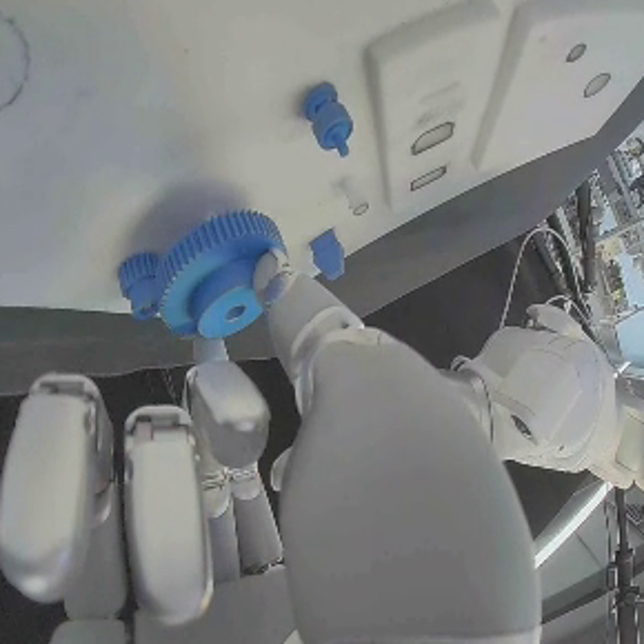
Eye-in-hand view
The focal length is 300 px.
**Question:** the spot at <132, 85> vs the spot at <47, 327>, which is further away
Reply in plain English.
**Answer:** The spot at <47, 327> is more distant.

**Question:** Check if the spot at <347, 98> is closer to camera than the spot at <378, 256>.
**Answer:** Yes.

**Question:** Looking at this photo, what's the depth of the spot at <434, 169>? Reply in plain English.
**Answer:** Depth: 175mm.

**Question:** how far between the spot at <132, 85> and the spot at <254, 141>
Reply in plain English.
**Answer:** Estimated: 51mm.

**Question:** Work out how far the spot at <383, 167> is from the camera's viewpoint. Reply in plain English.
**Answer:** Somewhere near 160mm.

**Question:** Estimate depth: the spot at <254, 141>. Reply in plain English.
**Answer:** Depth: 109mm.

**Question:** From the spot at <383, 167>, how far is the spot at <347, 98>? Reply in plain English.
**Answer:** Somewhere around 55mm.

